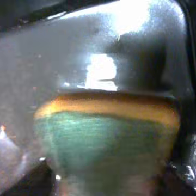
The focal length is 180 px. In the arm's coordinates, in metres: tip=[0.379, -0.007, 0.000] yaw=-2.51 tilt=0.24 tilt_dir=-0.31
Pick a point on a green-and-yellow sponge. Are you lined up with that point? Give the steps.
Green-and-yellow sponge: at (108, 135)
Going straight down, the gripper lands at: (100, 162)
Offset right in the image ≈ 0.006 m
Offset up in the image ≈ 0.025 m
Image right, in the arm's axes = (cos(yaw), sin(yaw)) = (cos(-2.51), sin(-2.51)) = (-0.807, -0.590)
Image up, in the arm's axes = (-sin(yaw), cos(yaw)) = (0.590, -0.807)
Move = offset right × image right + offset up × image up = 0.006 × (-0.807, -0.590) + 0.025 × (0.590, -0.807) = (0.010, -0.024) m
Target = tip + move = (0.379, -0.007) + (0.010, -0.024) = (0.389, -0.031) m
Distance to move = √(0.010² + (-0.024)²) = 0.026 m
Lined up (within 0.02 m)? 0.026 ≥ 0.02, so no
